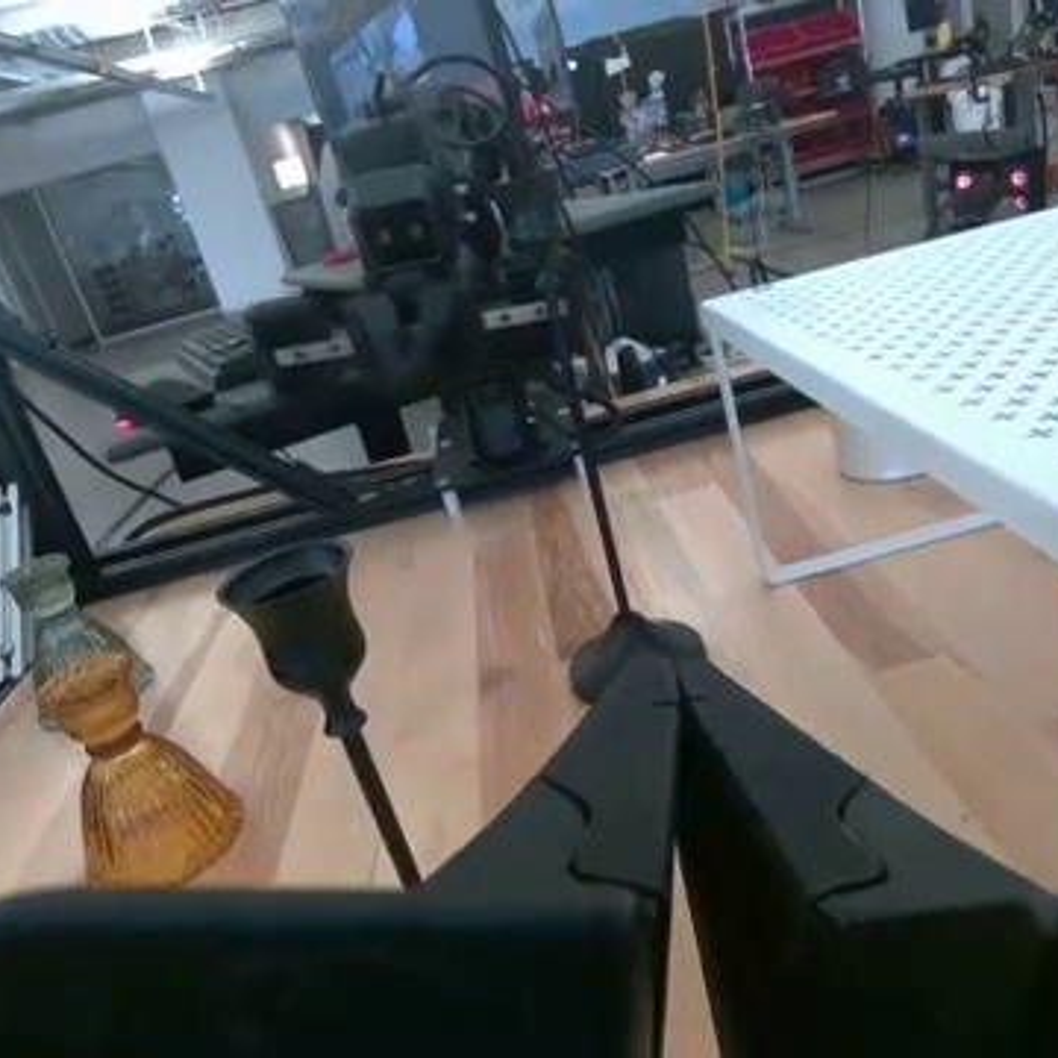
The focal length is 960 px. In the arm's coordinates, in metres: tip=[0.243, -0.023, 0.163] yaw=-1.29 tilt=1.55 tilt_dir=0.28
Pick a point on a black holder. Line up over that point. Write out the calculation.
Black holder: pixel (292, 601)
Going straight down, the gripper lands: below the image
Error right in the image ≈ -0.081 m
Error up in the image ≈ 0.096 m
Image right, in the arm's axes = (cos(yaw), sin(yaw)) = (cos(-1.29), sin(-1.29)) = (0.277, -0.961)
Image up, in the arm's axes = (-sin(yaw), cos(yaw)) = (0.961, 0.277)
Move = error right × image right + error up × image up = -0.081 × (0.277, -0.961) + 0.096 × (0.961, 0.277) = (0.070, 0.104) m
Goal = tip + move = (0.243, -0.023) + (0.070, 0.104) = (0.313, 0.081) m
Length of the move = √(0.070² + 0.104²) = 0.125 m
Lined up to begin with (within 0.02 m)? 0.125 ≥ 0.02, so no
